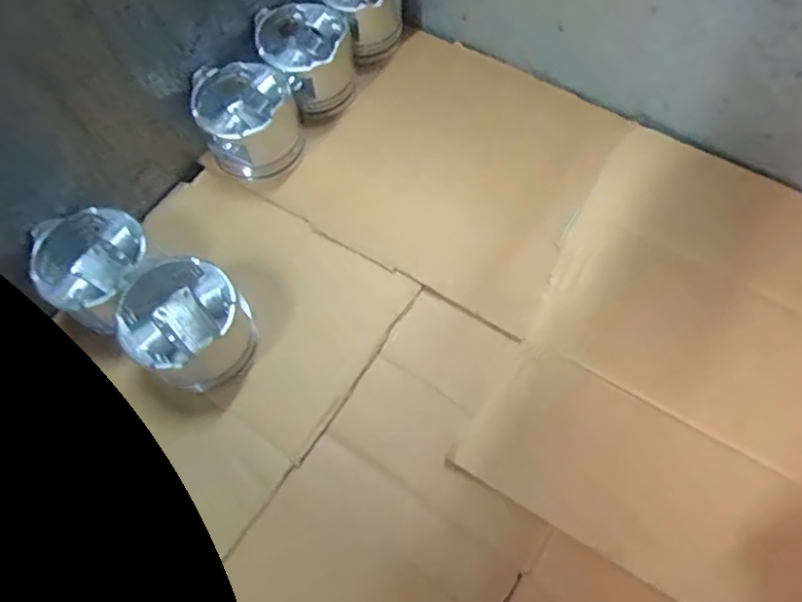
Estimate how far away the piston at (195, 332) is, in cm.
48.8
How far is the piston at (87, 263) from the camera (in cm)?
50.1
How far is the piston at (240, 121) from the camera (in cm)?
58.7
